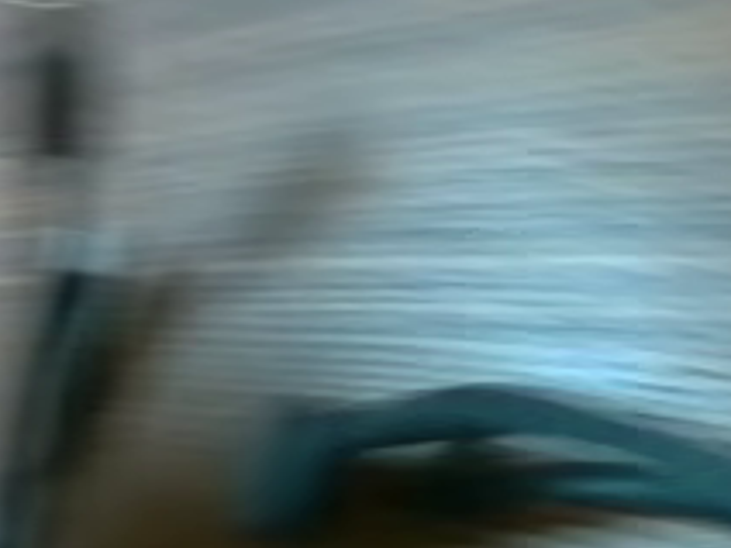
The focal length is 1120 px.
Need to know if the spot at (591, 239) is further from the camera than the spot at (329, 442). Return a boolean.
False
Depth ordering question: the spot at (687, 63) in front of the spot at (281, 18) relative to the camera? Return a boolean.
True
For this image, determine the depth of the spot at (487, 149). [mm]
Somewhere near 151 millimetres.
